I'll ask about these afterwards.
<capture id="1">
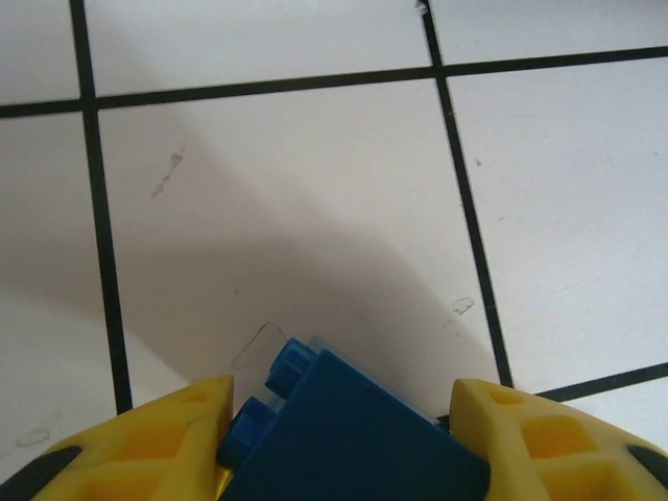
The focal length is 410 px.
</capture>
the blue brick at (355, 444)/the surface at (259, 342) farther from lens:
surface at (259, 342)
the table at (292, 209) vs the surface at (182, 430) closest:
surface at (182, 430)
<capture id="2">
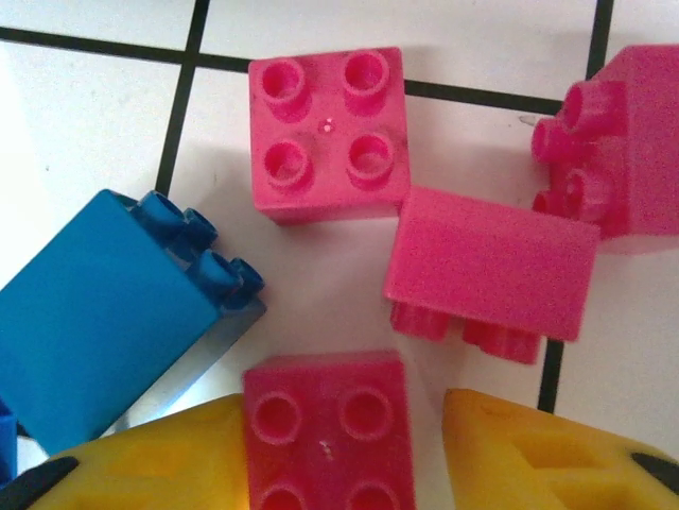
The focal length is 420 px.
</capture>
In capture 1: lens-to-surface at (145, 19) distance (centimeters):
11.4
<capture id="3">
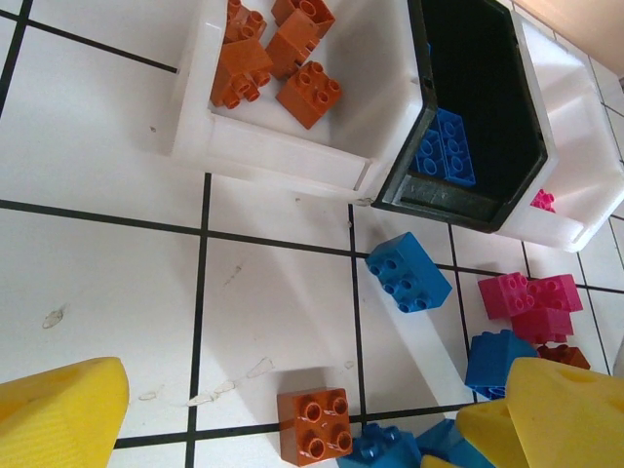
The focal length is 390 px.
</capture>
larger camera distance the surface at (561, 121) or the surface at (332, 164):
surface at (561, 121)
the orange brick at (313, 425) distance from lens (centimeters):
18.9
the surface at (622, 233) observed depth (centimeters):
48.5
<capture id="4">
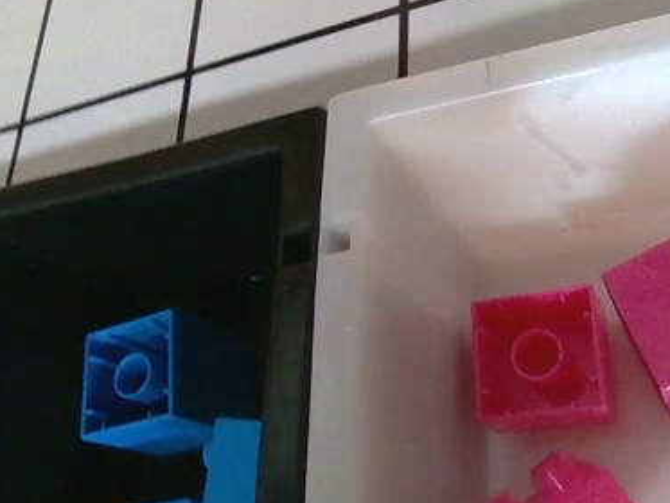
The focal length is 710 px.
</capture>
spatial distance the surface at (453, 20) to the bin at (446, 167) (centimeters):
11.5
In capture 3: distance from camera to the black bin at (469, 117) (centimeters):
32.2
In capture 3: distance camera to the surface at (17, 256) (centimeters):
16.5
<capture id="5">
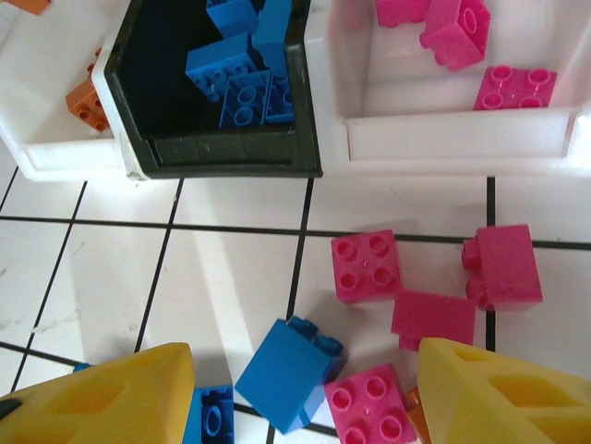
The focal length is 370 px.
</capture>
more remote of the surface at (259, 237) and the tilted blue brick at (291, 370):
surface at (259, 237)
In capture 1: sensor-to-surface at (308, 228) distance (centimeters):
11.3
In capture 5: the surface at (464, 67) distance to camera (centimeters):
20.7
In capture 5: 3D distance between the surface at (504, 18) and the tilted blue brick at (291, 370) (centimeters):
23.0
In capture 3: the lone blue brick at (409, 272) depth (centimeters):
24.0
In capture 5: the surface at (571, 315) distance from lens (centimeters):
15.8
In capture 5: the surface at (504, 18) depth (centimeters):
21.3
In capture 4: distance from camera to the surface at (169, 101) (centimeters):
31.4
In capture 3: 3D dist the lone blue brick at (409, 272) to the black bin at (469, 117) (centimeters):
16.4
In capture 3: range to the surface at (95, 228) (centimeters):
18.4
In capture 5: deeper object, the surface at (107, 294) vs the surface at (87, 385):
surface at (107, 294)
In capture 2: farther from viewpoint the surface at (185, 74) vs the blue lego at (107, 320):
surface at (185, 74)
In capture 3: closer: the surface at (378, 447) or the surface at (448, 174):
surface at (378, 447)
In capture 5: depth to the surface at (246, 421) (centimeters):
19.3
